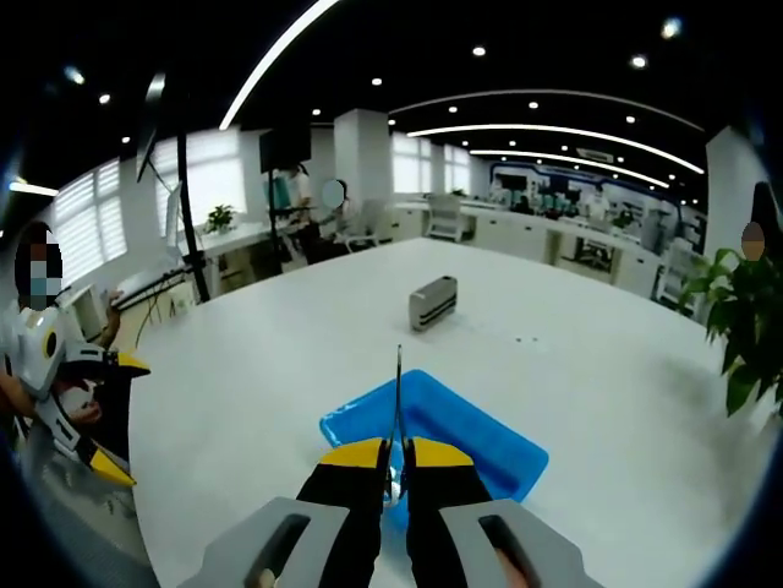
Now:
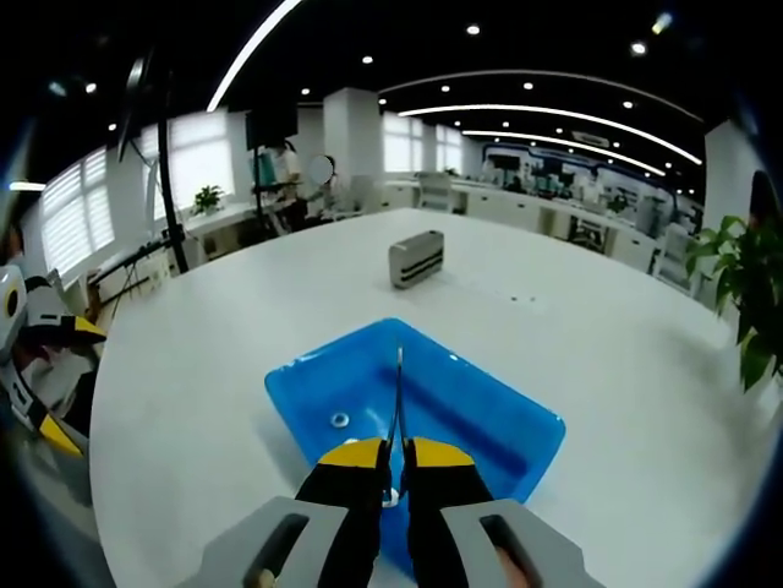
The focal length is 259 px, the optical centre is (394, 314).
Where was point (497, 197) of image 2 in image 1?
[505, 221]
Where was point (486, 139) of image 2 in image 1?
[493, 158]
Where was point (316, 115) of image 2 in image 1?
[326, 136]
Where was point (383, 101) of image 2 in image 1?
[392, 121]
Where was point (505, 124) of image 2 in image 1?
[512, 143]
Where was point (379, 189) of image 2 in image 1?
[390, 211]
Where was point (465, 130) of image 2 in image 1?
[473, 150]
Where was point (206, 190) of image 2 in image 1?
[219, 209]
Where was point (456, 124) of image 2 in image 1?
[464, 144]
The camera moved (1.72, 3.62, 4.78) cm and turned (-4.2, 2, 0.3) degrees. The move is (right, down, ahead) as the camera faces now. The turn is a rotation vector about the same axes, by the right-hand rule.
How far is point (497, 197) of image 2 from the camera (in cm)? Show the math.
Same point in image 1: (505, 221)
Lens distortion: too large to triangulate
Depth ≈ 222.9 cm
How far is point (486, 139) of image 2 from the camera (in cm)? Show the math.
Same point in image 1: (493, 158)
Lens distortion: too large to triangulate
Depth ≈ 486.4 cm
